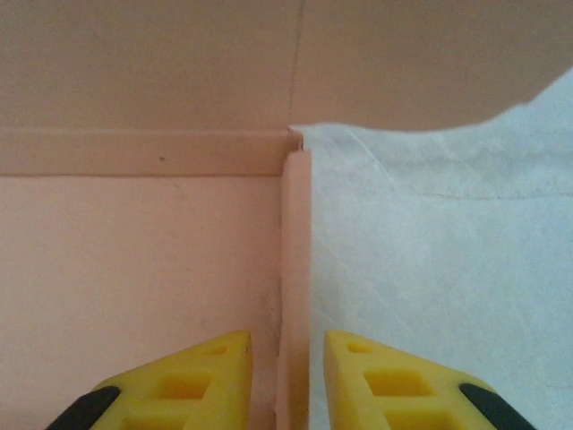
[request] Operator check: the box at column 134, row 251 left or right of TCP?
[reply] left
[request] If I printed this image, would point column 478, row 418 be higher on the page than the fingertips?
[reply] no
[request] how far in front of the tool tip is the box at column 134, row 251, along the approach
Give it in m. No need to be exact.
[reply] 0.04 metres
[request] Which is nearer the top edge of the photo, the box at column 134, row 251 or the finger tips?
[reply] the box at column 134, row 251
